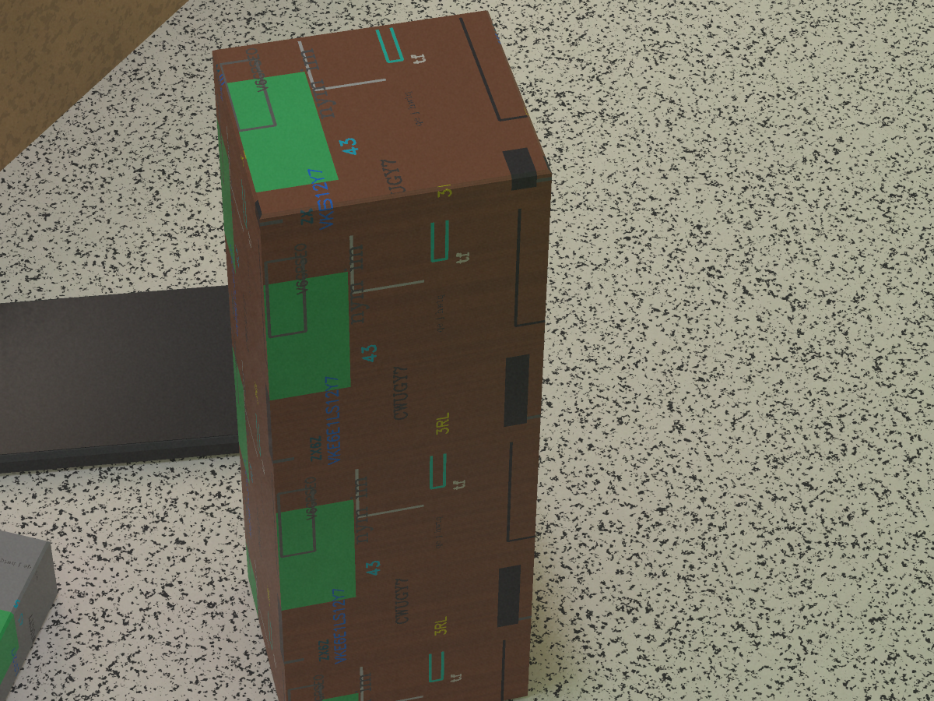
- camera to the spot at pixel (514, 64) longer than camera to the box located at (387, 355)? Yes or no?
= Yes.
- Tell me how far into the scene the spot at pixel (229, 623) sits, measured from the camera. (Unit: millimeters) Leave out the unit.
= 845
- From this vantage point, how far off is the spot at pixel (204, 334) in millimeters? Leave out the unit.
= 919
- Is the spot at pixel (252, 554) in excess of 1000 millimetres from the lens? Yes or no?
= No.
